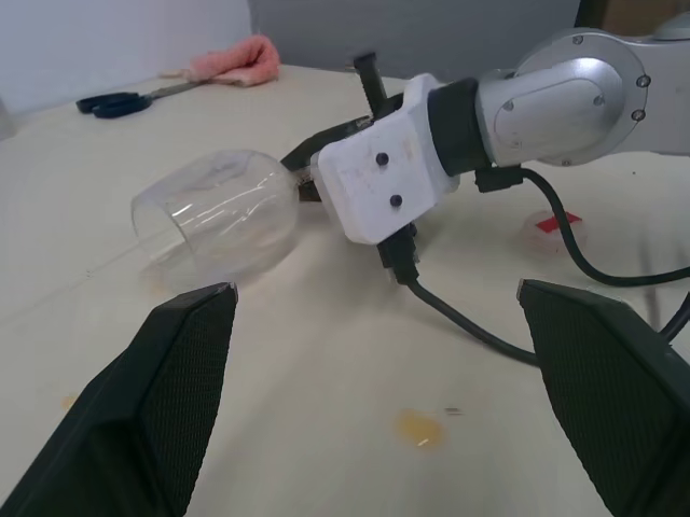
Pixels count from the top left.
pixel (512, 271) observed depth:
262 mm
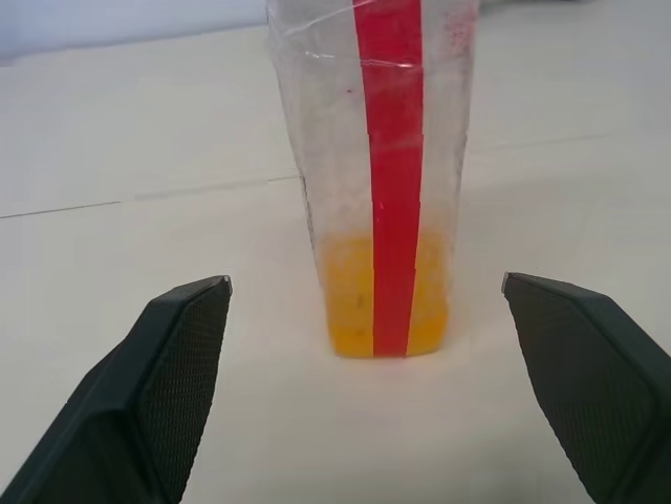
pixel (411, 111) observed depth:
98 mm
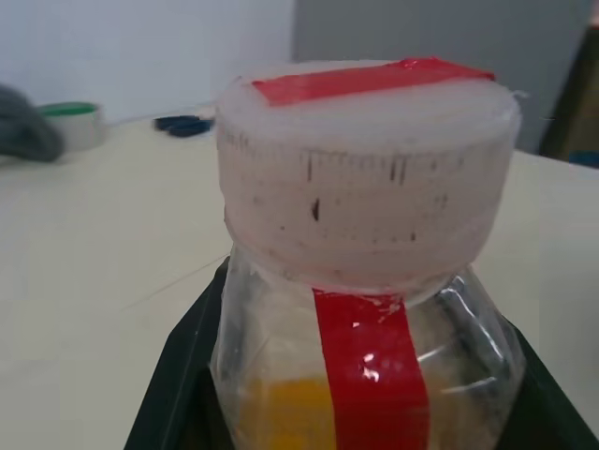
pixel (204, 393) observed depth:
63 mm
